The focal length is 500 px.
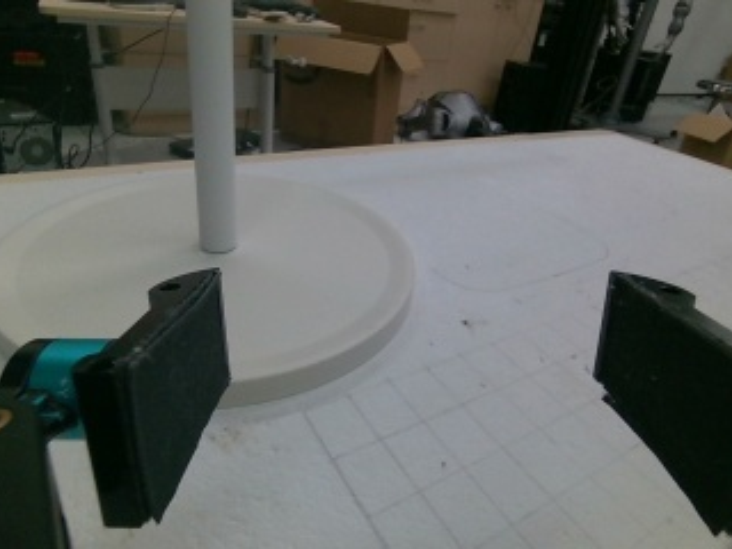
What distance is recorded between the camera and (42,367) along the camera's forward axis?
71 mm

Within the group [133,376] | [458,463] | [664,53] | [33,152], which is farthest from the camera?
[664,53]

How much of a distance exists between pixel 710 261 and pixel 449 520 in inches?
11.94

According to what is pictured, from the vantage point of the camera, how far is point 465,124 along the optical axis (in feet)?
8.386

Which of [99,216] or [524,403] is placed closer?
[524,403]

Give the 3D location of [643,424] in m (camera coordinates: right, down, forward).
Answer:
(0.049, 0.026, 0.087)

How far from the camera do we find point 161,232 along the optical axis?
0.913 feet

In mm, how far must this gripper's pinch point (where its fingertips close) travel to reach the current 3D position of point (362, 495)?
83

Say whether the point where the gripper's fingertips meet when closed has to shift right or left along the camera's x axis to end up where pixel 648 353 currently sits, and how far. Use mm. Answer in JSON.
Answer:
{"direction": "right", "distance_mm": 40}

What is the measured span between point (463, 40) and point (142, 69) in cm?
185.1

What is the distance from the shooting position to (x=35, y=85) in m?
2.204

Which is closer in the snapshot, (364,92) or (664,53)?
(364,92)

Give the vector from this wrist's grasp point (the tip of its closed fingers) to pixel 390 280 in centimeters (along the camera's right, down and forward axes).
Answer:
(0.3, -0.5, 14.5)

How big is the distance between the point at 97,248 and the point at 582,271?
28.5 cm

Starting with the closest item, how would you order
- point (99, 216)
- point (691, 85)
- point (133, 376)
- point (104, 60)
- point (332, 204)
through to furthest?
point (133, 376) < point (99, 216) < point (332, 204) < point (104, 60) < point (691, 85)

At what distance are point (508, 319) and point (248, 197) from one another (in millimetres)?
183

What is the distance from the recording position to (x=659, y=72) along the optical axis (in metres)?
3.459

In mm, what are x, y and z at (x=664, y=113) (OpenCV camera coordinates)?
(2320, -1254, 3844)

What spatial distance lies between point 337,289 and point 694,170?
0.511 m

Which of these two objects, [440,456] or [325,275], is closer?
[440,456]

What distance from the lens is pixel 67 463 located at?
0.526 feet

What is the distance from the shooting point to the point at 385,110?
91.13 inches

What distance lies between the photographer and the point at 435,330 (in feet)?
0.806

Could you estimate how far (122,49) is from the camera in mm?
1900

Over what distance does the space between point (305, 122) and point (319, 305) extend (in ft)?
7.651

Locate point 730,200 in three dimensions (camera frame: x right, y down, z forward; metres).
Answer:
(0.354, -0.072, 0.480)

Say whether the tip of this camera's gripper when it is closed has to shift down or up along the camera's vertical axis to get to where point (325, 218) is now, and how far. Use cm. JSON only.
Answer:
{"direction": "up", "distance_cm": 4.3}
